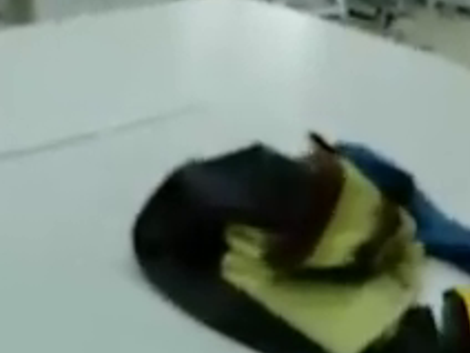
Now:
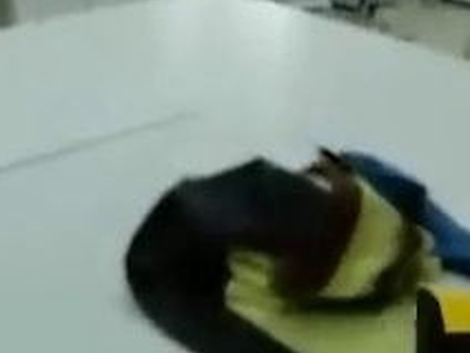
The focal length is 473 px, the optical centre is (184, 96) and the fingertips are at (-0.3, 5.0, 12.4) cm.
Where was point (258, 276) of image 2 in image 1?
[251, 248]
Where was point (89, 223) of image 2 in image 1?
[97, 204]
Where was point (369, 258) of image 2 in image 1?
[349, 232]
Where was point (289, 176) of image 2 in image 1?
[287, 161]
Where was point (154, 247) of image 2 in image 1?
[160, 221]
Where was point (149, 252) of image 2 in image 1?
[156, 226]
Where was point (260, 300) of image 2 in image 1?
[253, 271]
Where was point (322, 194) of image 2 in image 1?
[311, 175]
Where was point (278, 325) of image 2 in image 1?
[268, 293]
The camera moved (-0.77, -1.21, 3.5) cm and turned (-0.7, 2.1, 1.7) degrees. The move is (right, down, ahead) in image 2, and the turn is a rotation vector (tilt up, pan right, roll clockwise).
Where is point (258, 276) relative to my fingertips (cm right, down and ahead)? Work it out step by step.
Same point in image 1: (251, 248)
Lens distortion: too large to triangulate
Depth by eye ≈ 27.5 cm
Right of the camera ≈ 4.5 cm
Down from the camera ≈ 11.1 cm
Offset = (right, down, depth) - fingertips = (4.5, 11.1, 27.5) - (-0.3, 5.0, 12.4) = (4.8, 6.1, 15.1) cm
Would closing now pinch that exact spot? no
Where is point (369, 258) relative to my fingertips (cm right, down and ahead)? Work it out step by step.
Same point in image 1: (349, 232)
Lens distortion: too large to triangulate
Depth by eye ≈ 22.6 cm
Right of the camera ≈ 9.7 cm
Down from the camera ≈ 8.6 cm
Offset = (right, down, depth) - fingertips = (9.7, 8.6, 22.6) - (-0.3, 5.0, 12.4) = (10.0, 3.6, 10.2) cm
Would closing now pinch that exact spot? no
